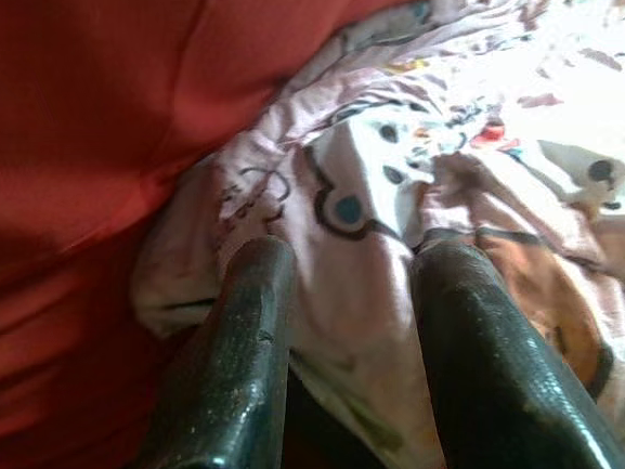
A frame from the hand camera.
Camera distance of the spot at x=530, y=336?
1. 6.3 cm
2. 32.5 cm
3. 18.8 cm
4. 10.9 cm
1

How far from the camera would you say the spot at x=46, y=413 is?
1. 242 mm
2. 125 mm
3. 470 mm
3

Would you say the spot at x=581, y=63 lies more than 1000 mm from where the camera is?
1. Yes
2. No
2

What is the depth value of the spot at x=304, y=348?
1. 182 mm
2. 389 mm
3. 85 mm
2

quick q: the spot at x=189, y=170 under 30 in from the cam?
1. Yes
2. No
1

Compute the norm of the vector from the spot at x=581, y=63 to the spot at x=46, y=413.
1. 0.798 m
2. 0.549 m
1

